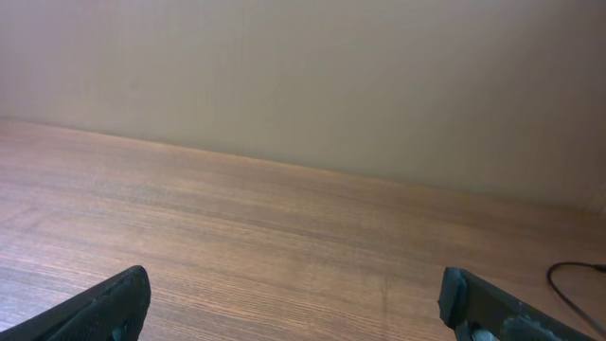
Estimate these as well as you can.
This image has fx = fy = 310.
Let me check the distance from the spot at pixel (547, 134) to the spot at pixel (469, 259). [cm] 32 cm
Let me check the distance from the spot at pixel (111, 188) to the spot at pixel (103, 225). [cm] 10 cm
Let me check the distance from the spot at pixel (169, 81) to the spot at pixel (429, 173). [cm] 56 cm
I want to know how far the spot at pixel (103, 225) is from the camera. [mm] 402 mm
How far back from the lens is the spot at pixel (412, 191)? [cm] 58 cm
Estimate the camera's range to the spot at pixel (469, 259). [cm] 42 cm
